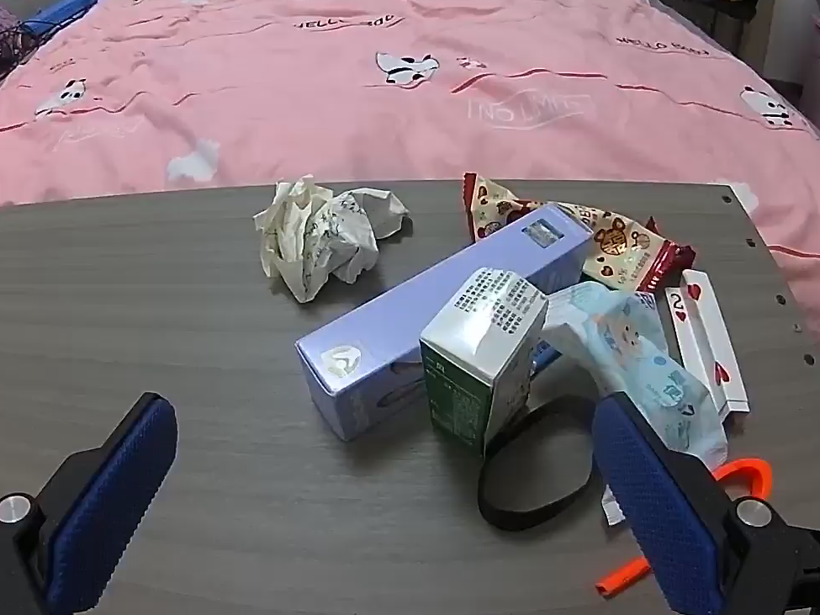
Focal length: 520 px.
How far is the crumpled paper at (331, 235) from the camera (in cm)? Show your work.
Actual size: about 6.8 cm
Edge pixels: (275, 187), (370, 269)
Size in the image = sqrt((370 - 275)^2 + (269 - 187)^2) = 125 px
Depth = focal length * actual size / size in the image = 520 * 6.8 / 125 = 28.3 cm
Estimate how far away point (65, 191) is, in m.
0.518
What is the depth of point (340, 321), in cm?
21.2
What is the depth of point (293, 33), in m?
0.754
